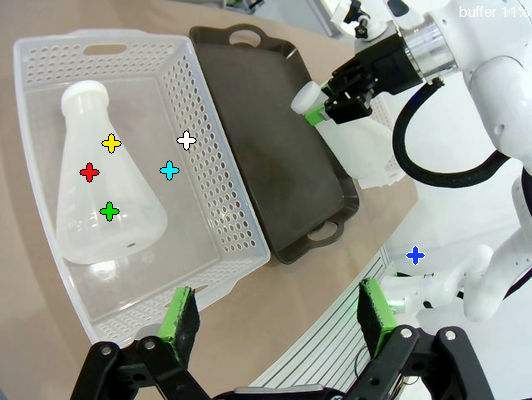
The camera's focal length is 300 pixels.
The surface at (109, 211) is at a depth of 22.4 centimeters.
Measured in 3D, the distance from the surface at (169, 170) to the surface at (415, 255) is 172.2 centimeters.
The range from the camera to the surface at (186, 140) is 36.4 centimeters.
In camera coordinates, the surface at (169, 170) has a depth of 35.6 centimeters.
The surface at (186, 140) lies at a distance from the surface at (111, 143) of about 12.5 centimeters.
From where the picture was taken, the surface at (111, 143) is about 24.9 centimeters away.
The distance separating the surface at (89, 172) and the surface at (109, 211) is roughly 3.9 centimeters.
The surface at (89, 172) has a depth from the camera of 22.5 centimeters.
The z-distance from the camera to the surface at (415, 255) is 168.1 centimeters.
